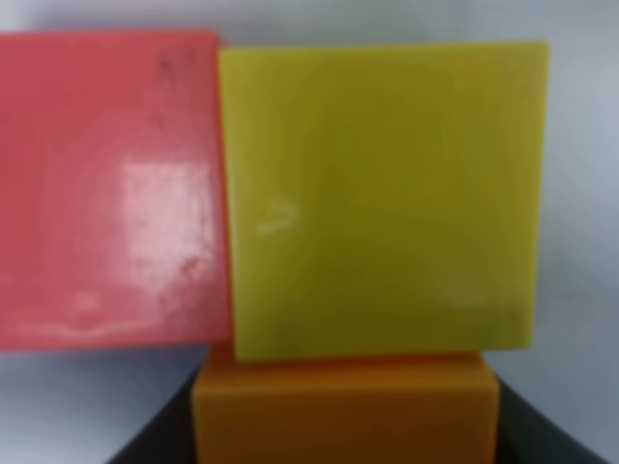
Query: Distance of the red cube at (111, 184) from the lens? Give it in millimeters. Roughly is fine. Leave out the unit.
Result: 91
Query: How far back from the lens is the orange cube at (343, 410)? Give it in millimeters. Roughly is fine. Leave out the unit.
Result: 86
Query: Taking depth into account, what's the distance between the orange cube at (343, 410) and the spot at (464, 290)? Give it in millimeters. Roughly is fine. Leave out the unit.
Result: 25
